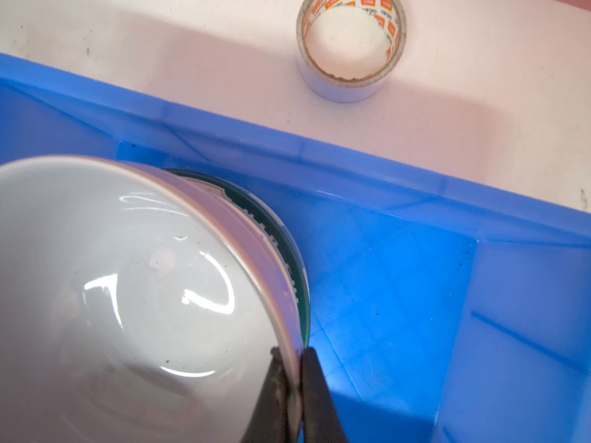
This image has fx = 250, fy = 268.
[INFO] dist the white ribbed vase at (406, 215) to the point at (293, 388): no white ribbed vase in this image
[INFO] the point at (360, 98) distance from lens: 22 cm
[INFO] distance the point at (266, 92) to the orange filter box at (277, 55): no orange filter box in this image
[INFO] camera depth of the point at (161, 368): 14 cm
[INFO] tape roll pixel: (352, 50)
